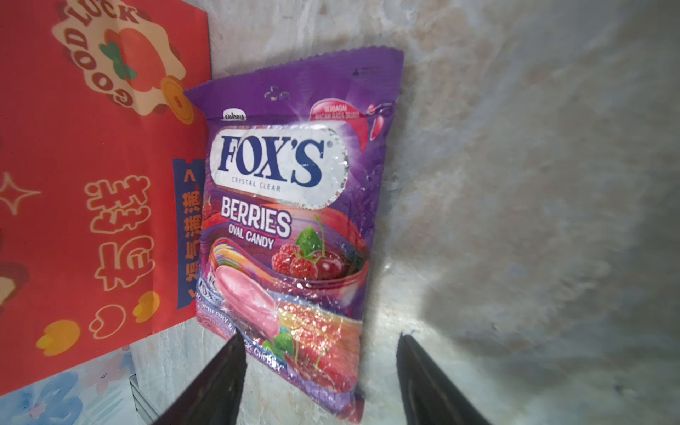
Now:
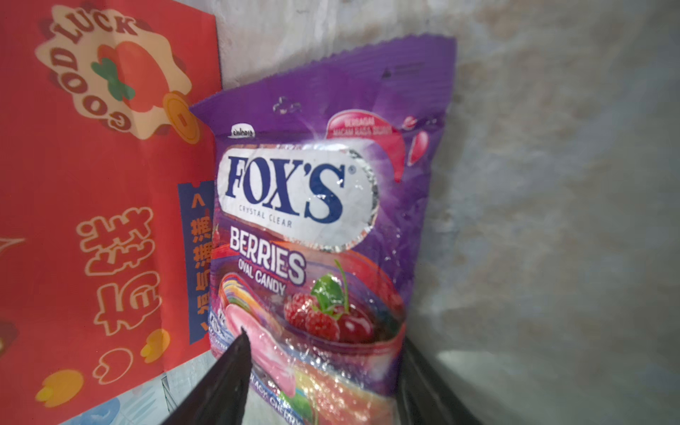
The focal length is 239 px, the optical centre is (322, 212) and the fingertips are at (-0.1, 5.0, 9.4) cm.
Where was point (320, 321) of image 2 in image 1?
[302, 265]
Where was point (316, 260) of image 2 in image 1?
[300, 216]
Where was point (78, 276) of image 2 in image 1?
[84, 231]
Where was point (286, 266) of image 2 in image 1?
[275, 223]
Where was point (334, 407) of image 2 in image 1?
[312, 334]
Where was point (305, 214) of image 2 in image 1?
[291, 180]
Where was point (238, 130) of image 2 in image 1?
[229, 114]
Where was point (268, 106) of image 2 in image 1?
[259, 94]
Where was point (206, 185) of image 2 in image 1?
[197, 162]
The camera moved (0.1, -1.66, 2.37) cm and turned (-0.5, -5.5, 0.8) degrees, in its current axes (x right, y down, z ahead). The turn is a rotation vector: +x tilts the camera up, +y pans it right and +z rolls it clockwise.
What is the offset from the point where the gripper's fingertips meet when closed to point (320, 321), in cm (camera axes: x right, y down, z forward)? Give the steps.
Same point in image 1: (302, 265)
Lens distortion: small
Without the rotation = (302, 265) rotated by (0.5, 5.5, -0.8) degrees = (326, 263)
Parallax in y = 263 - 321 = -58 px
Pixels from centre = 263 - 212 = 51 px
Depth = (focal length * move down - pixels from centre * move ahead) / parallax = (239 * (-1.66) - 51 * 2.37) / (-58) = (-396.74 - 120.87) / (-58) = -517.61 / (-58) = 8.9 cm
Right of the camera ~ -0.1 cm
Down from the camera ~ 3.8 cm
Offset = (right, down, depth) - fingertips = (-0.1, 3.8, 8.9) - (-0.1, 5.0, 9.4) = (0.0, -1.2, -0.5) cm
Between the fingers? maybe
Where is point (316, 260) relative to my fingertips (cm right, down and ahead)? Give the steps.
Same point in image 1: (300, 216)
Lens distortion: small
Without the rotation = (300, 216) rotated by (0.5, 5.5, -0.8) degrees = (323, 214)
Parallax in y = 214 - 260 = -46 px
Pixels from centre = 214 - 212 = 2 px
Depth = (focal length * move down - pixels from centre * move ahead) / parallax = (239 * (-1.66) - 2 * 2.37) / (-46) = (-396.74 - 4.74) / (-46) = -401.48 / (-46) = 8.7 cm
Right of the camera ~ -0.2 cm
Down from the camera ~ 1.6 cm
Offset = (right, down, depth) - fingertips = (-0.2, 1.6, 8.7) - (-0.1, 5.0, 9.4) = (-0.1, -3.4, -0.7) cm
Between the fingers? no
